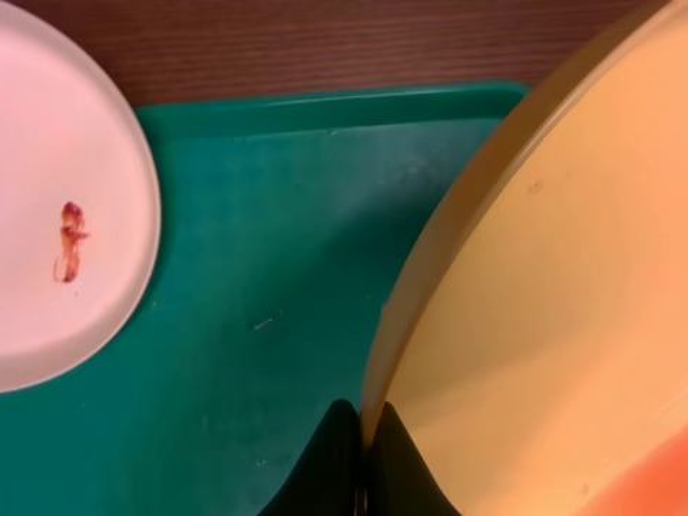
Does point 33,158 sit beyond the 50 centimetres mark from the camera?
(a) No (b) Yes

a

Say the depth of point 96,446.
(a) 46 centimetres (b) 26 centimetres

b

So how far away from us is point 165,33 in this picture?
(a) 25 centimetres (b) 53 centimetres

a

Estimate how far from the lens point 359,220 is.
(a) 47 centimetres (b) 26 centimetres (c) 87 centimetres

b

What's the depth to point 48,370?
(a) 13 centimetres (b) 25 centimetres (c) 7 centimetres

b

